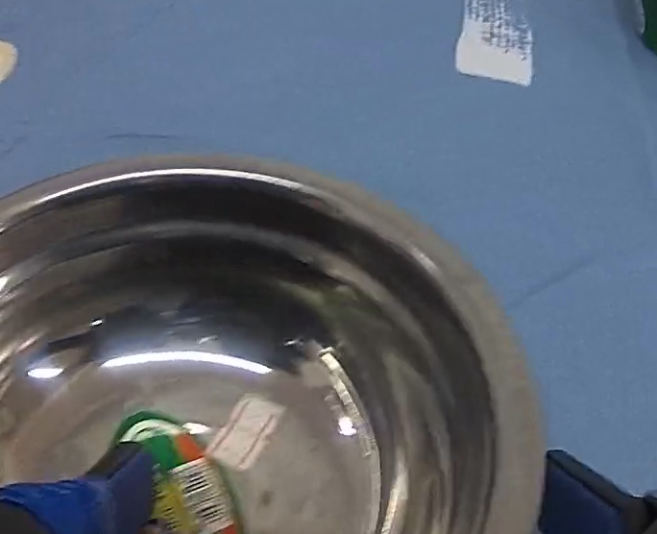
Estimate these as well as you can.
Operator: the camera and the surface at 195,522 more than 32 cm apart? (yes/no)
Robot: no
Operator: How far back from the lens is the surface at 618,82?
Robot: about 34.1 cm
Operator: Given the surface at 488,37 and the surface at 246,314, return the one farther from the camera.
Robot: the surface at 488,37
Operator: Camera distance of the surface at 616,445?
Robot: about 17.7 cm
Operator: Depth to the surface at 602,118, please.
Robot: about 30.9 cm
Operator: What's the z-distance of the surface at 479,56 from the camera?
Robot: about 34.8 cm
